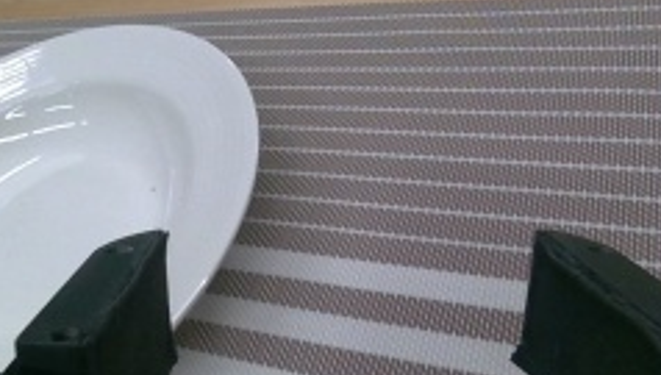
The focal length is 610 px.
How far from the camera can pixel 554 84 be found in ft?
0.819

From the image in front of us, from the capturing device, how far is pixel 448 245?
212mm

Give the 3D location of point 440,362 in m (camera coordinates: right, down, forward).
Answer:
(0.034, 0.054, 0.185)

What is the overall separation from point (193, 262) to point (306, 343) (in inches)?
1.86

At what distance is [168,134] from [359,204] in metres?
0.086

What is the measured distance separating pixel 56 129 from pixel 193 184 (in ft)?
0.358

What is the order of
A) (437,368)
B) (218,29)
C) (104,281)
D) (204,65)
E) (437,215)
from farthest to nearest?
1. (218,29)
2. (204,65)
3. (437,215)
4. (437,368)
5. (104,281)

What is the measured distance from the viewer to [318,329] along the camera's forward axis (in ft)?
0.662

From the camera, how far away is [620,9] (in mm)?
269

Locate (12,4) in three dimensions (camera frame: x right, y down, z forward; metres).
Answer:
(-0.225, -0.129, 0.425)

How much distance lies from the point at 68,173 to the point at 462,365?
195 mm

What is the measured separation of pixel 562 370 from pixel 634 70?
0.622 ft

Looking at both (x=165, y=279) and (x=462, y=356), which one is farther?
(x=462, y=356)

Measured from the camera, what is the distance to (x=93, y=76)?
0.280 metres

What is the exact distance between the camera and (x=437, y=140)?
245 mm

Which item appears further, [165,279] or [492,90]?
[492,90]

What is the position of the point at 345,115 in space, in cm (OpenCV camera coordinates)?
(0.6, -3.1, 26.7)

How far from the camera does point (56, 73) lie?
286 mm

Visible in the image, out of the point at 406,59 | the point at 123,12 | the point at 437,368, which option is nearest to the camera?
the point at 437,368

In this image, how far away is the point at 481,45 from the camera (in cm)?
27.5

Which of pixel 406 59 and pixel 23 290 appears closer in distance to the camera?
pixel 23 290

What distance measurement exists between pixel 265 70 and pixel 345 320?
14.8 centimetres

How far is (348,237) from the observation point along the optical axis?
22.4 cm
